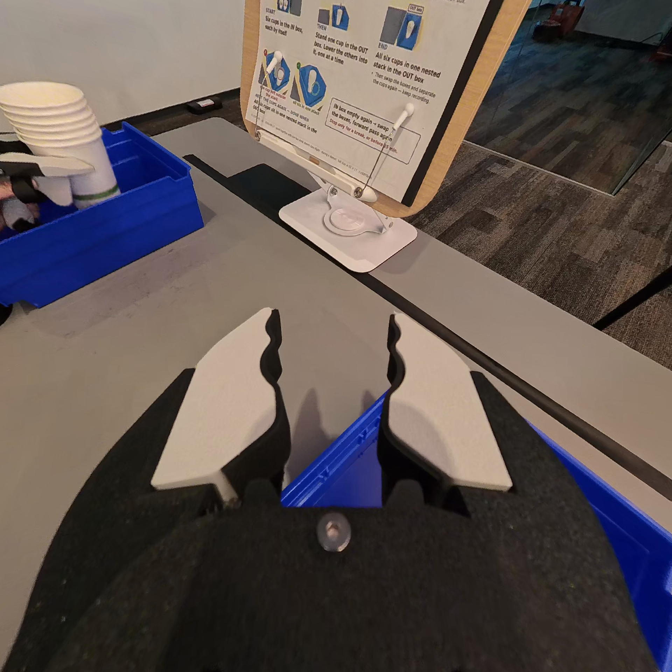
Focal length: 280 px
* **3D distance between the white stand at (349, 236) and the grey table at (182, 327):** 0.307 metres.
* **nearer item, the spot at (617, 196) vs the grey table at (182, 327):** The grey table at (182, 327).
* **distance from camera to the spot at (467, 121):** 0.261 metres.
* **the white stand at (349, 236) camera distance:** 0.497 metres.
* **the spot at (636, 509) camera range:** 0.199 metres.
* **estimated 3D distance, the spot at (467, 121) to the spot at (617, 196):** 2.608 metres.
* **the spot at (629, 557) depth estimate:** 0.212 metres.
* **estimated depth of the spot at (406, 34):** 0.263 metres.
